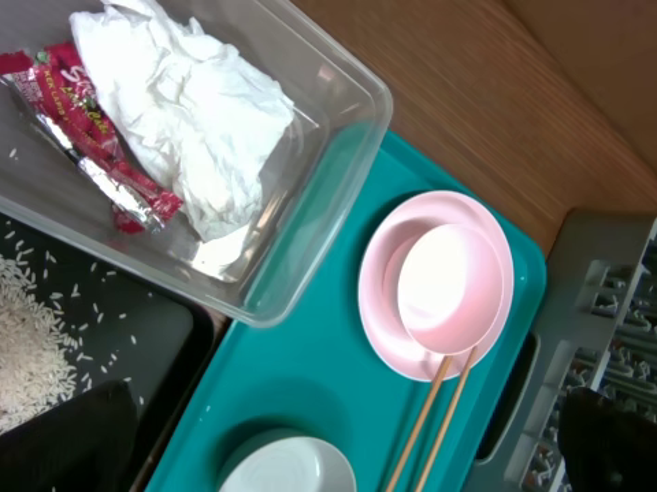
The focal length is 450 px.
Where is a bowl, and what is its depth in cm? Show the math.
Pixel: (282, 459)
Edges: (227, 460), (346, 460)
Size in the image = 346 - 227 = 119 px
Actual size: about 10.0 cm
Distance = focal length * actual size / size in the image = 450 * 10.0 / 119 = 37.8 cm
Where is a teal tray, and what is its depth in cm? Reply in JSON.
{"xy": [297, 375], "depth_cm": 39.6}
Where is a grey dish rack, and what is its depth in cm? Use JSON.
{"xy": [635, 272], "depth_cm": 44.3}
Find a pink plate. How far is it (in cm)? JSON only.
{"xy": [437, 209], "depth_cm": 43.5}
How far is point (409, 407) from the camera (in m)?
0.449
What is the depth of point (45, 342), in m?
0.311
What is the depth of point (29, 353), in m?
0.307
